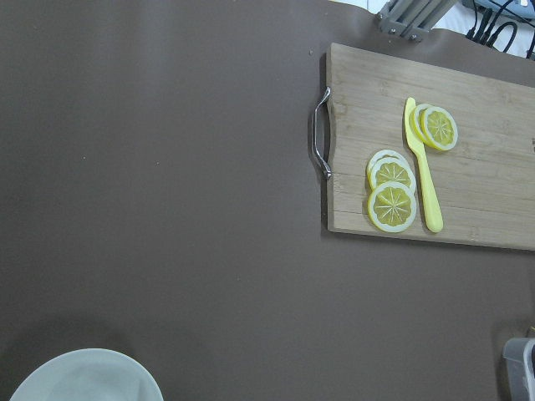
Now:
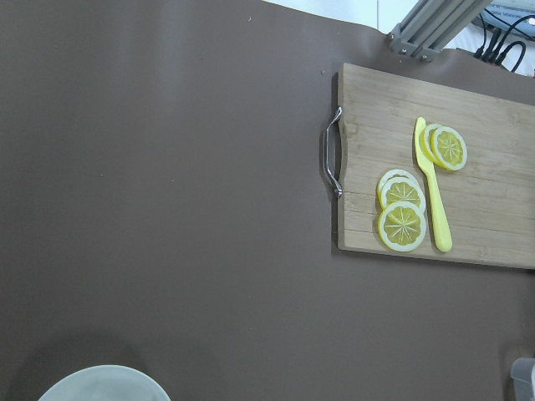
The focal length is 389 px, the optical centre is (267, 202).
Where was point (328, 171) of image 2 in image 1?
[317, 153]
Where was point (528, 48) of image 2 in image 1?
[520, 29]
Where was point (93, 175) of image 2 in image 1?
[75, 159]
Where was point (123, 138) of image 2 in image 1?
[106, 120]
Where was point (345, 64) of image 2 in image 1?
[333, 44]
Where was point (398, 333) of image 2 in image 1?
[389, 315]
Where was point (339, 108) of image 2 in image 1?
[328, 88]
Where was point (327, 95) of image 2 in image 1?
[315, 76]
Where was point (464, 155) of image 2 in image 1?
[454, 135]
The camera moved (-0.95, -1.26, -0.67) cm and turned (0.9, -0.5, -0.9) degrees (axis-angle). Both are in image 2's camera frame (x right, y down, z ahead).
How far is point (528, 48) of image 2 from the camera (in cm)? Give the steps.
In image 1: (520, 29)
Lens distortion: small
Without the rotation = (520, 29) rotated by (-0.9, 0.5, 0.9) degrees = (526, 39)
Parallax in y = 39 - 48 = -9 px, too small to triangulate
Depth ~ 68.9 cm
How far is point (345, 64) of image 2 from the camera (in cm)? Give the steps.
In image 1: (333, 44)
Lens distortion: small
Without the rotation = (333, 44) rotated by (-0.9, 0.5, 0.9) degrees = (338, 52)
Parallax in y = 52 - 64 = -12 px
Pixels from centre = 52 - 202 = -150 px
Depth = (focal length * move down - pixels from centre * move ahead) / parallax = (389 * (-1.26) - (-150) * (-0.67)) / (-12) = (-490.14 - 100.5) / (-12) = -590.64 / (-12) = 49.2 cm
